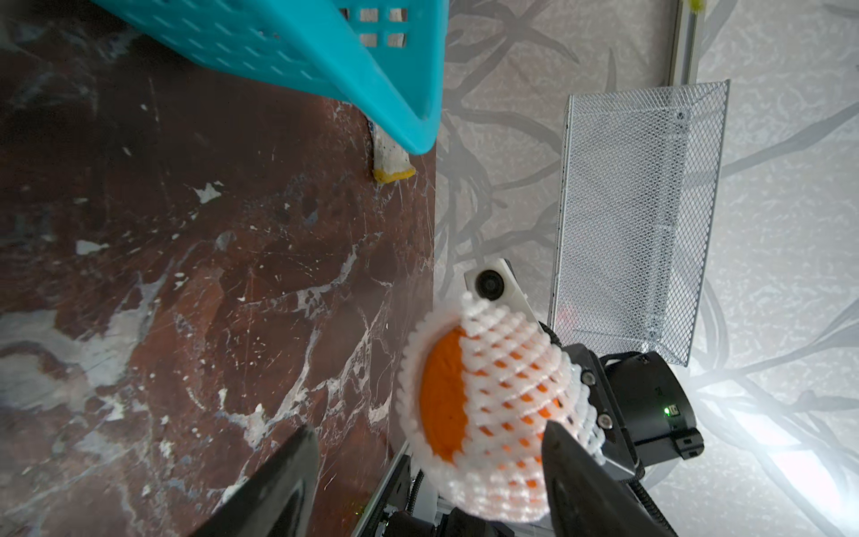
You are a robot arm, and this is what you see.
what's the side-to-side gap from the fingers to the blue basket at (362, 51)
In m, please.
left: 0.016 m
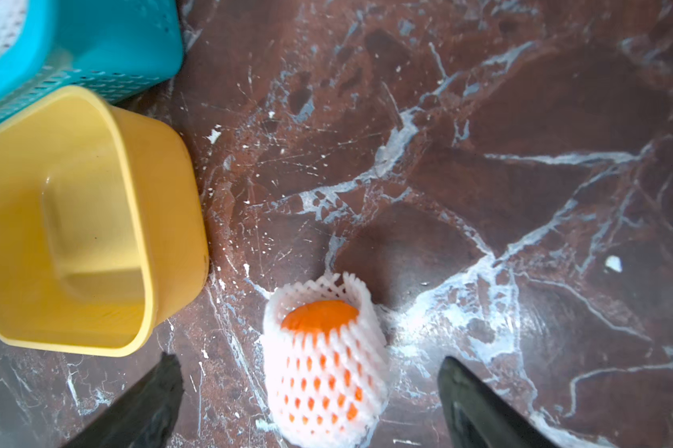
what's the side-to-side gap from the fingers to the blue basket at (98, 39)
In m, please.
left: 0.111 m
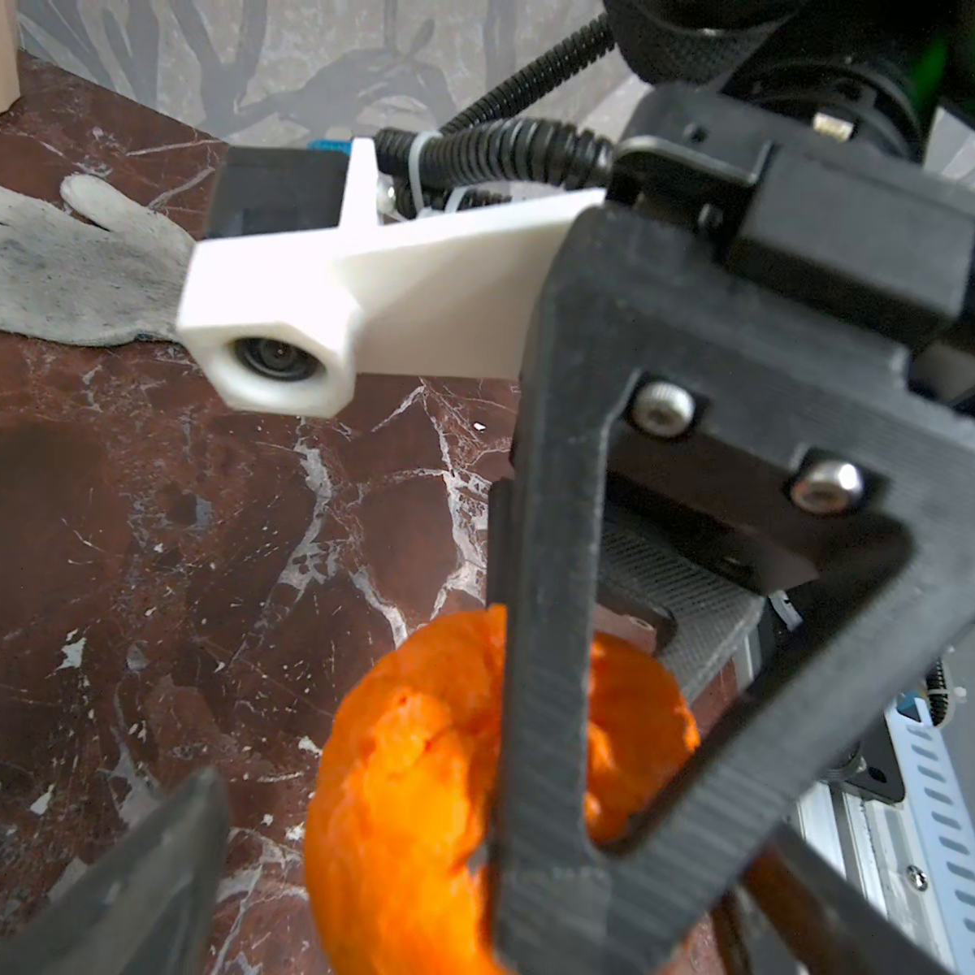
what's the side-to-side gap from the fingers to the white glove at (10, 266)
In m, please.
left: 0.257 m
